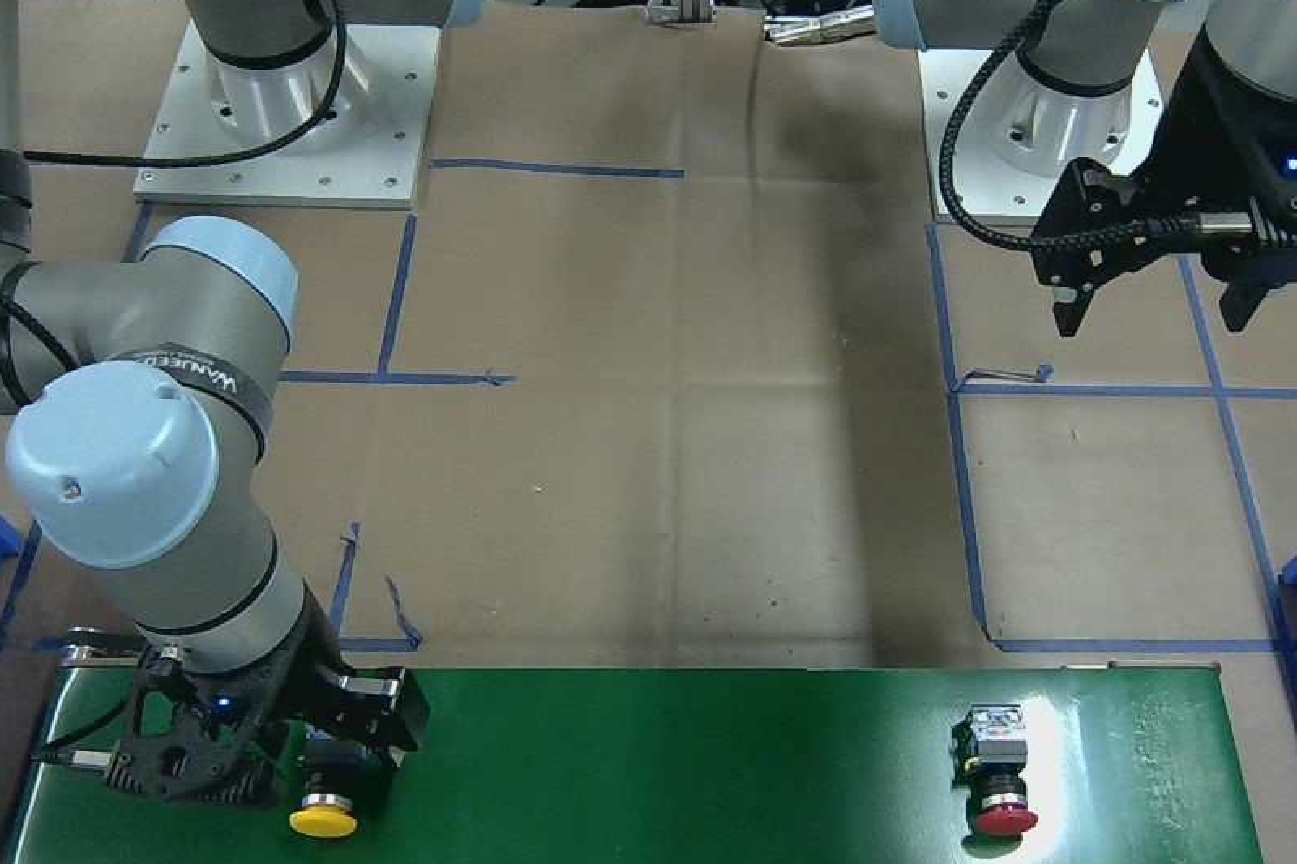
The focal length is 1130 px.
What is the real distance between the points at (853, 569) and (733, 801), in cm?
23.0
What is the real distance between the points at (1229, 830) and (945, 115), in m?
0.722
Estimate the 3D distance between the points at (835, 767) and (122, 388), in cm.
47.8
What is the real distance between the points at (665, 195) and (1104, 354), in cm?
43.6
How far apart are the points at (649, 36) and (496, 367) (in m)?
0.429
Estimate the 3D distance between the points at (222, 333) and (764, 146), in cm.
69.4
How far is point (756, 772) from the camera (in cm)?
74.4
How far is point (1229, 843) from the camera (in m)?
0.733
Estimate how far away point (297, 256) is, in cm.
102.9
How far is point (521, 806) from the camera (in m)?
0.723
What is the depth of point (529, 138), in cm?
110.5
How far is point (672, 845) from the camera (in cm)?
71.6
